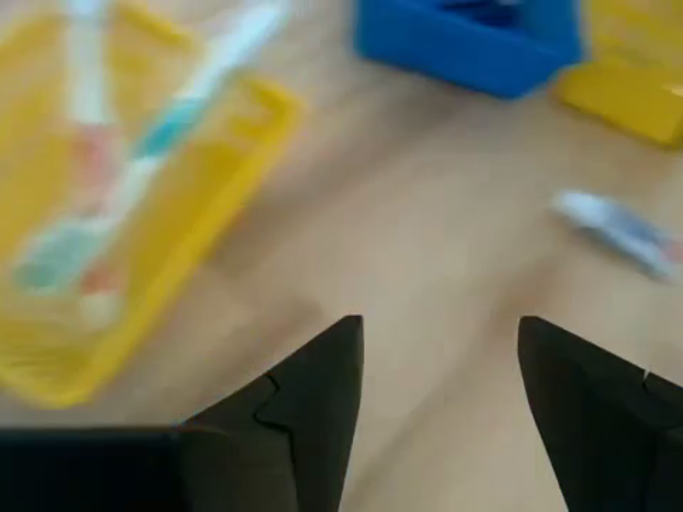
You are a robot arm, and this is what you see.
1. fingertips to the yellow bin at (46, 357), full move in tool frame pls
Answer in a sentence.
Move the gripper 13.2 cm to the left, 2.9 cm down and 3.8 cm forward.
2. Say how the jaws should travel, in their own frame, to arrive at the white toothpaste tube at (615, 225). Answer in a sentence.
You'd move 12.8 cm to the right, 2.5 cm down and 19.3 cm forward.
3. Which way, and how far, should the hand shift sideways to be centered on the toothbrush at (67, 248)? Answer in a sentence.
Centering the tool tip on the toothbrush at (67, 248) calls for a sideways translation of 14.0 cm to the left.
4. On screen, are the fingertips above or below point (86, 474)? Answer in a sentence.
The fingertips appear above point (86, 474) in the image.
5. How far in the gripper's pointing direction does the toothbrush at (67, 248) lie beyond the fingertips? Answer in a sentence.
Along the gripper's pointing direction, the toothbrush at (67, 248) lies ahead of the fingertips by 7.1 cm.
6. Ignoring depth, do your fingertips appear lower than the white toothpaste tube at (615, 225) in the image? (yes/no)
Yes.
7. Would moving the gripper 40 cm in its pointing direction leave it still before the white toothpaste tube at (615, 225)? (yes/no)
no
